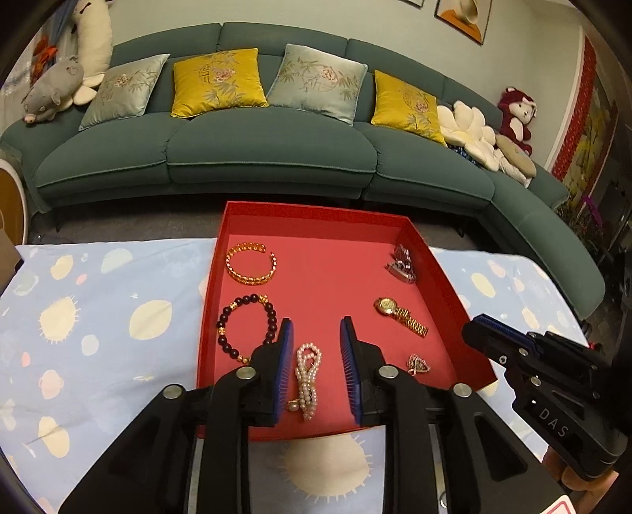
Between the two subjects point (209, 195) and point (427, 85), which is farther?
point (427, 85)

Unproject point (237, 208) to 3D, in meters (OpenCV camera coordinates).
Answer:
(-0.092, -0.066, 0.267)

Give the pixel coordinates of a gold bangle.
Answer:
[250,263]

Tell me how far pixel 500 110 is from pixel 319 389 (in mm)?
2343

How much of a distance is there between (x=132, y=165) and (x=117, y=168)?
6.1 centimetres

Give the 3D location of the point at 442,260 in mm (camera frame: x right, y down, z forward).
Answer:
(194, -8, 345)

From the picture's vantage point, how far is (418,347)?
23.1 cm

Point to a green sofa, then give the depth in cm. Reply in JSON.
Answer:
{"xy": [269, 150], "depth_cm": 67.5}

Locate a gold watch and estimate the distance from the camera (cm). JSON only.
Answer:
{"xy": [399, 315], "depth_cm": 24.8}

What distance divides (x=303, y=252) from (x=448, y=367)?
0.214 meters

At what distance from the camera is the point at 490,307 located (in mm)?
296

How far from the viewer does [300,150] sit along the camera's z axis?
70.0 cm

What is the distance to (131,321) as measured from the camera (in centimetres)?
18.3

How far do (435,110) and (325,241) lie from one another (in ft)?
4.229

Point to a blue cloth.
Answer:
[99, 316]

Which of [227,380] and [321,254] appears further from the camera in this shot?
[321,254]

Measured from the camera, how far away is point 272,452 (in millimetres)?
140

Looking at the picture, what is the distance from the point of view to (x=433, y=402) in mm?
65

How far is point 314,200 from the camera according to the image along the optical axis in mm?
1107

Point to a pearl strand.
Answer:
(307, 380)

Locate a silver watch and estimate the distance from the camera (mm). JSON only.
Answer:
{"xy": [402, 264], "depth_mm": 305}

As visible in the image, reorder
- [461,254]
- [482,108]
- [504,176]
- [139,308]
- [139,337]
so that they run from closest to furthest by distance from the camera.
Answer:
[139,337] < [139,308] < [461,254] < [504,176] < [482,108]

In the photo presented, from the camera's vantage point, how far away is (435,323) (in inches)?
10.01
